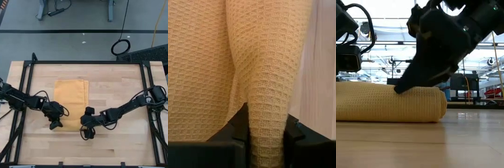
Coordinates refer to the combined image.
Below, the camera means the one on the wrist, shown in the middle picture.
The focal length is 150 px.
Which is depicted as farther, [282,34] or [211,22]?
[211,22]

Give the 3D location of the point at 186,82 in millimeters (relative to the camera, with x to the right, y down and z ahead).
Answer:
(-43, -1, 96)

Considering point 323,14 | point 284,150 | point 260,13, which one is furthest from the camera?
point 323,14

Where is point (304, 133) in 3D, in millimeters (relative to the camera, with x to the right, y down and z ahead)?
(22, 21, 64)

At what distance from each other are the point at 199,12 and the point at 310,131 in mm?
102

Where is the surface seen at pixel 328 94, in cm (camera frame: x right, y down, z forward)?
(11.7, 1.6, 23.9)

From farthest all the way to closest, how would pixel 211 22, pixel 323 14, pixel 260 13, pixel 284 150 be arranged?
pixel 323 14 > pixel 211 22 > pixel 260 13 > pixel 284 150

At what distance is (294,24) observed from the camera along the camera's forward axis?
0.285ft

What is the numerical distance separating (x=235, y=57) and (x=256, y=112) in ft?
0.143

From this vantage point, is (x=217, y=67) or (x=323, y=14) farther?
(x=323, y=14)

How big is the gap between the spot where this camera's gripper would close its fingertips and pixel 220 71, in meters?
0.041

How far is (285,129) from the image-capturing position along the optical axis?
0.068 meters

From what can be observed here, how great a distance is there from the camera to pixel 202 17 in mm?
106

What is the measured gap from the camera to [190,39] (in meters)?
0.099

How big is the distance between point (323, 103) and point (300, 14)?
0.559ft

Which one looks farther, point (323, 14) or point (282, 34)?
point (323, 14)

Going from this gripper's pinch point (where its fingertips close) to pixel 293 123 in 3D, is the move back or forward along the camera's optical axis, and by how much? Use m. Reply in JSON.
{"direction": "back", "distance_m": 0.036}

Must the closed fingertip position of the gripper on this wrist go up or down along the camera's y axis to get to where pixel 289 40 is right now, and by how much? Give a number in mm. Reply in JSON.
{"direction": "up", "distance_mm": 44}

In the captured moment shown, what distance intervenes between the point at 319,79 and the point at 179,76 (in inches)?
7.60

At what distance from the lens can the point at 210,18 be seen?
110 millimetres

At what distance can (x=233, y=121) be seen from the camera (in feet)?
0.241

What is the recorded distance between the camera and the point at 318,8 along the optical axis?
0.771 feet

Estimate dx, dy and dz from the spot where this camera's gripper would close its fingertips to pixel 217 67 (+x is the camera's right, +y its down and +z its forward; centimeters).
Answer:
(-3.0, -3.2, 0.2)

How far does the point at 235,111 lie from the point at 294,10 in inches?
3.08

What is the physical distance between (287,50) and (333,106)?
0.209 metres

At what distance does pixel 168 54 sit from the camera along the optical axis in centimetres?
9.0

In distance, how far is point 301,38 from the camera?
0.292 ft
